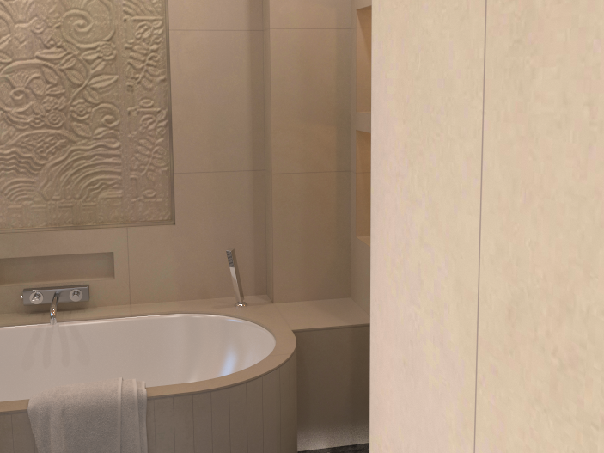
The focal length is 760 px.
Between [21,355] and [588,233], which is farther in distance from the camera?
[21,355]

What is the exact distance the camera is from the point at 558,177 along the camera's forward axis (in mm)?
366

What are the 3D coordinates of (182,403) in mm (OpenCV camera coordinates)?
(-396, 586, 2560)

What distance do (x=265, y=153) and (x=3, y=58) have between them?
1208mm

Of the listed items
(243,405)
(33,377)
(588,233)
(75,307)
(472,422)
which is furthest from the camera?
(75,307)

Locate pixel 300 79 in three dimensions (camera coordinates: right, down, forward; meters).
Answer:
(-0.01, -0.65, 3.36)

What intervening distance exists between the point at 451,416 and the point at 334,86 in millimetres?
2986

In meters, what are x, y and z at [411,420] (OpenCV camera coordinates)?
(0.08, 0.15, 0.58)

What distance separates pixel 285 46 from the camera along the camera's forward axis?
331 centimetres

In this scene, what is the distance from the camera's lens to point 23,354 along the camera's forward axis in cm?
326

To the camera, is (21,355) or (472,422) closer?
(472,422)

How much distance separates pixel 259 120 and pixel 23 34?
109 cm

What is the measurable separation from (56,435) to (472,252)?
2.22 m

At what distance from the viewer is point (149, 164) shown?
11.3ft

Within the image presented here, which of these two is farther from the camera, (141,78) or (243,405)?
(141,78)

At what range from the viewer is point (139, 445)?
98.5 inches

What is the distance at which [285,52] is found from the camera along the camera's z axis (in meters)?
3.32

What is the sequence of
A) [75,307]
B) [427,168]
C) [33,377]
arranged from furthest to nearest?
[75,307] > [33,377] > [427,168]

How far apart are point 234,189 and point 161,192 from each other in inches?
13.2

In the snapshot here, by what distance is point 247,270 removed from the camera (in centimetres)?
362

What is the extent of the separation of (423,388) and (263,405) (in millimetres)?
2248

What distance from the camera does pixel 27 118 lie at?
3.30 metres

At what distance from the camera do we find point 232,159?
350cm
